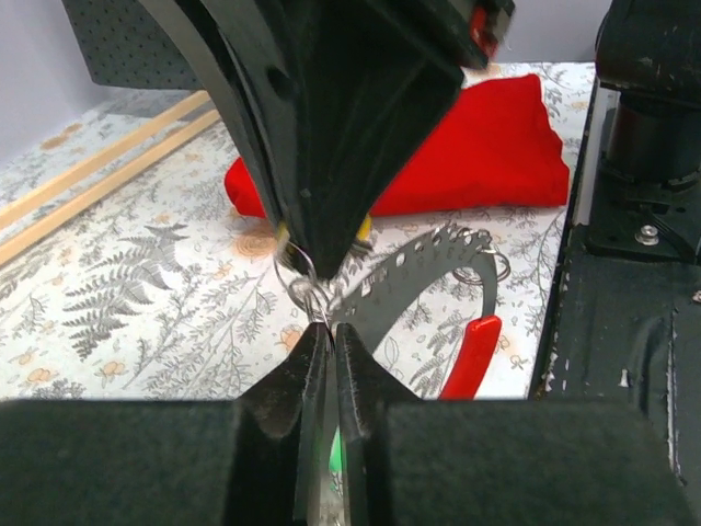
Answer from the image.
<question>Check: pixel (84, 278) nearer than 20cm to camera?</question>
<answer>no</answer>
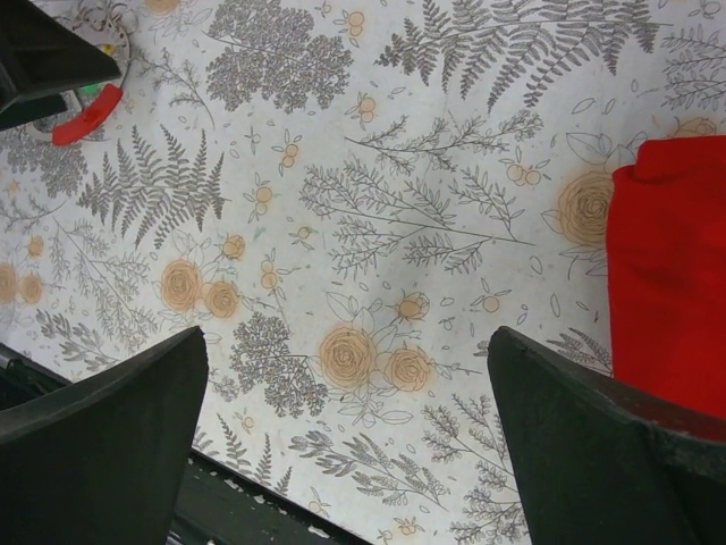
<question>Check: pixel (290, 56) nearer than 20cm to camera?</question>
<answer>no</answer>
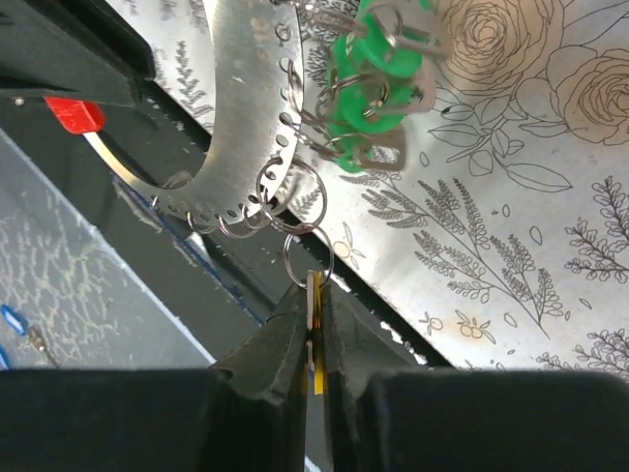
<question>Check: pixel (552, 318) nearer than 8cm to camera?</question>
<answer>no</answer>
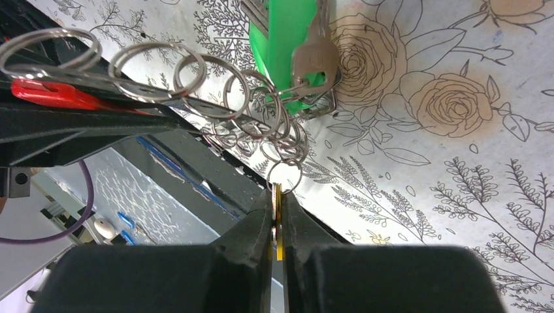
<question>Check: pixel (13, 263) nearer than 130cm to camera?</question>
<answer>no</answer>
